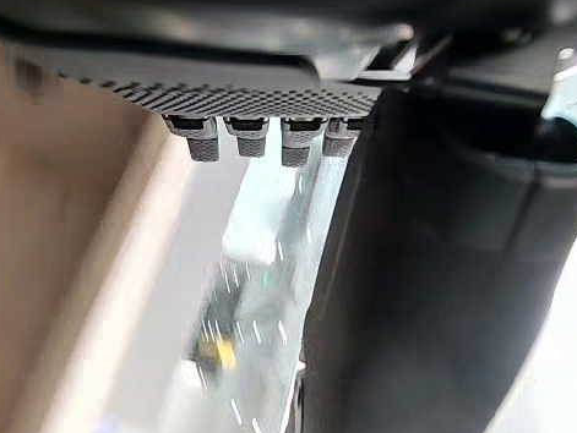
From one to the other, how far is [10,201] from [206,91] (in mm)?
539

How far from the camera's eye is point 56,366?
8.62 inches

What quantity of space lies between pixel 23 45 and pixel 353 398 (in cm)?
7.5

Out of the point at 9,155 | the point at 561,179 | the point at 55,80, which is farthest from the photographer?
the point at 9,155

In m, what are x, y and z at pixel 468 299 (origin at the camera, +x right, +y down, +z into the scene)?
(0.025, 0.012, 0.052)

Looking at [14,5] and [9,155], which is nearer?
[14,5]

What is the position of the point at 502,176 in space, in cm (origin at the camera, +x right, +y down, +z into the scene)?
(2.6, -0.5, 4.5)

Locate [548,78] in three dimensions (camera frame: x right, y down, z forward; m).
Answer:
(0.034, -0.018, 0.049)

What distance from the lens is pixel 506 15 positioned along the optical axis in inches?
1.88

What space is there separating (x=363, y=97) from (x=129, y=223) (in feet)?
0.719

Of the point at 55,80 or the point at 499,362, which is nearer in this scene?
the point at 499,362

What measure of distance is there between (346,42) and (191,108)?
0.044 metres

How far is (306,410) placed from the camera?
75 millimetres

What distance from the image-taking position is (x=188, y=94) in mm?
73

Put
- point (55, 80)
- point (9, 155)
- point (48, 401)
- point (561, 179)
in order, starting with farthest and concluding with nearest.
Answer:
1. point (9, 155)
2. point (55, 80)
3. point (48, 401)
4. point (561, 179)

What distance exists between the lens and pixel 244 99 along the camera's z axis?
7.5 centimetres

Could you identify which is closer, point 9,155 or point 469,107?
point 469,107

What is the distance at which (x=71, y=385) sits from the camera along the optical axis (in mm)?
207

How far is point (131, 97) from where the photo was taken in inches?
2.81

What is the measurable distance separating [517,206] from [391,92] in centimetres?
2.3

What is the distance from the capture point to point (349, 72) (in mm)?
57

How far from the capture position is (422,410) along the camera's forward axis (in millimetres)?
60
